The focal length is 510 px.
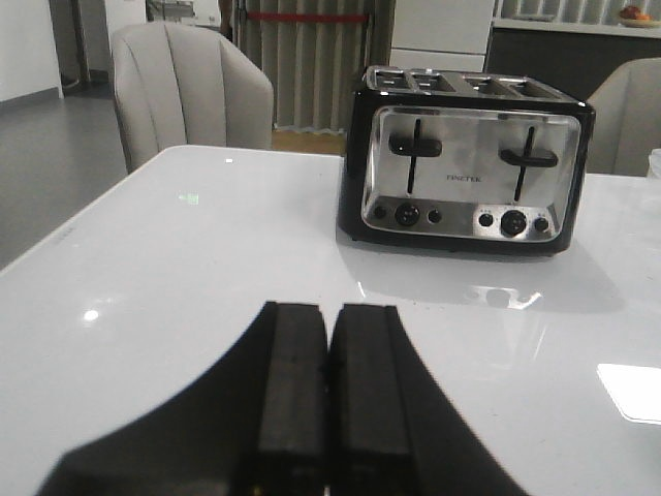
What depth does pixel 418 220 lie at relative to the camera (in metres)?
0.556

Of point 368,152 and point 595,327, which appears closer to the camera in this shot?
point 595,327

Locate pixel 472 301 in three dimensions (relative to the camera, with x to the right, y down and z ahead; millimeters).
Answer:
(137, 74, 492)

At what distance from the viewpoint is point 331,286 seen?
50.0 centimetres

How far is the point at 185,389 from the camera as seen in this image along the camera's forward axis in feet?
0.264

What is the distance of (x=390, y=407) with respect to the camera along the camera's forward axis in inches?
3.14

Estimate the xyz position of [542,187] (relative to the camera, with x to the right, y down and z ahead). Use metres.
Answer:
(0.224, -0.040, 0.539)

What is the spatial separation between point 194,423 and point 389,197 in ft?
1.626

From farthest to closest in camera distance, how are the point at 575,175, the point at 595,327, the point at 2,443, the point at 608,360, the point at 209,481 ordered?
the point at 575,175, the point at 595,327, the point at 608,360, the point at 2,443, the point at 209,481

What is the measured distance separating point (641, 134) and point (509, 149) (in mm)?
1287

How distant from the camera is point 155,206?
0.662 meters

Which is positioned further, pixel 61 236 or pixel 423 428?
pixel 61 236

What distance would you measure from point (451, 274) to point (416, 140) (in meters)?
0.146

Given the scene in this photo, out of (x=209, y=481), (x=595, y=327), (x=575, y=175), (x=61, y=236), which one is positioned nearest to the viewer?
(x=209, y=481)

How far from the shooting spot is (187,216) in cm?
63.8

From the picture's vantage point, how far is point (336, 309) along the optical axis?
463mm

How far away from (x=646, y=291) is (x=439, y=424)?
54.7cm

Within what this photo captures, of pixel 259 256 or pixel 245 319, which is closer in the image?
pixel 245 319

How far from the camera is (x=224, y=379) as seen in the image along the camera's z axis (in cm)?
8.5

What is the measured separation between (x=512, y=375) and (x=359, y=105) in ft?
0.982

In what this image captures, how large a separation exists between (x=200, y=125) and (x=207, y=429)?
1.597 m

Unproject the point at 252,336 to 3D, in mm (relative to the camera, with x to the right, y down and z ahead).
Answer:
(-16, 22, 100)

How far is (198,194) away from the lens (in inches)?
27.77
